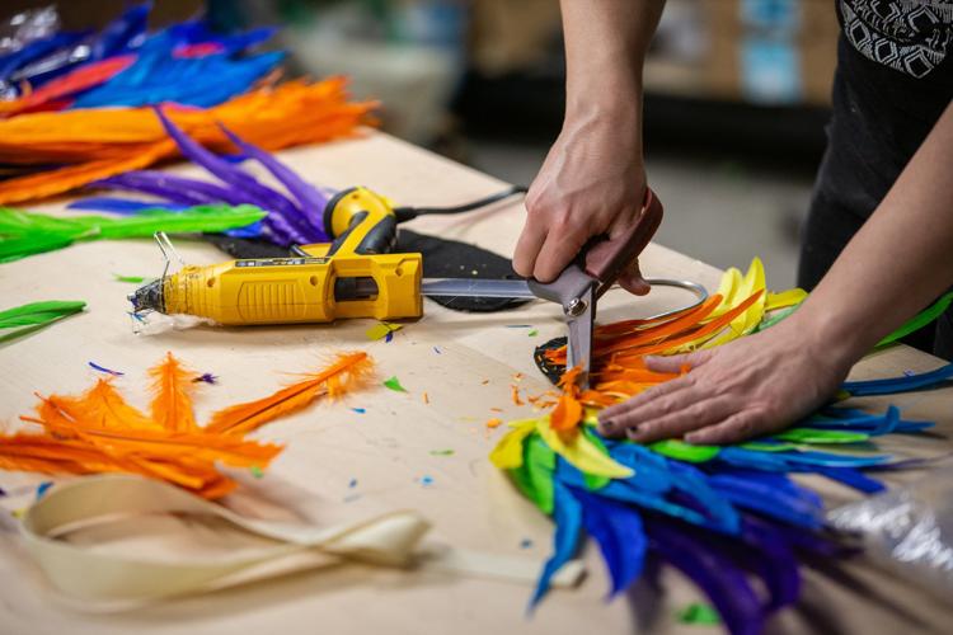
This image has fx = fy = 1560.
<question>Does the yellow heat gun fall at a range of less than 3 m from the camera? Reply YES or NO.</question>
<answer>YES.</answer>
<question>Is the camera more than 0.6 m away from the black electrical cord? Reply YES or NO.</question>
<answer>YES.</answer>
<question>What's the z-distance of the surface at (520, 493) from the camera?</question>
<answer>1.03 m.</answer>
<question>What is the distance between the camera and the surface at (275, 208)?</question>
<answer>1.40 m.</answer>
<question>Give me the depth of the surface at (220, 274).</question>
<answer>1.20 m.</answer>
